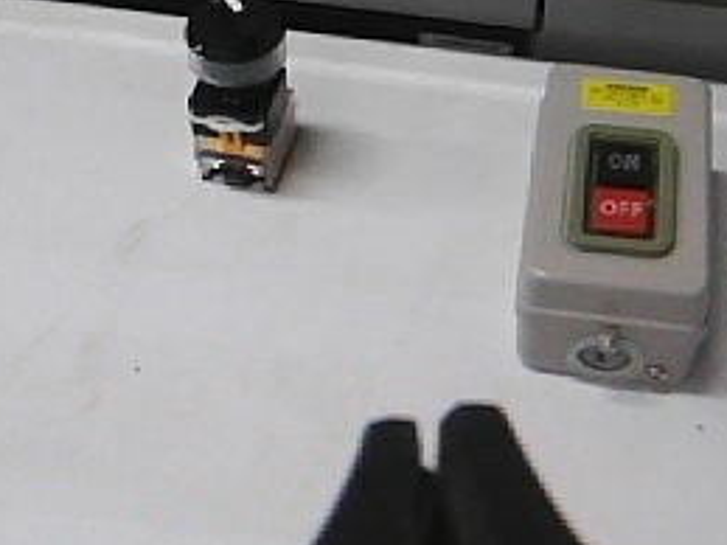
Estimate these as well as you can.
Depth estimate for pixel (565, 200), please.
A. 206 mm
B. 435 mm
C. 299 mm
B.
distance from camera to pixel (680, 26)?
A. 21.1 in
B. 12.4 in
A.
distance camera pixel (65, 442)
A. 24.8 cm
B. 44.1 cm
B.
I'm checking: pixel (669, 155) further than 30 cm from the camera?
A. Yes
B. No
A.
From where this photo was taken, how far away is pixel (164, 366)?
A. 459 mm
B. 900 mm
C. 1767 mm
A.
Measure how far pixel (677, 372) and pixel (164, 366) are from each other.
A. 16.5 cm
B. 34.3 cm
A.
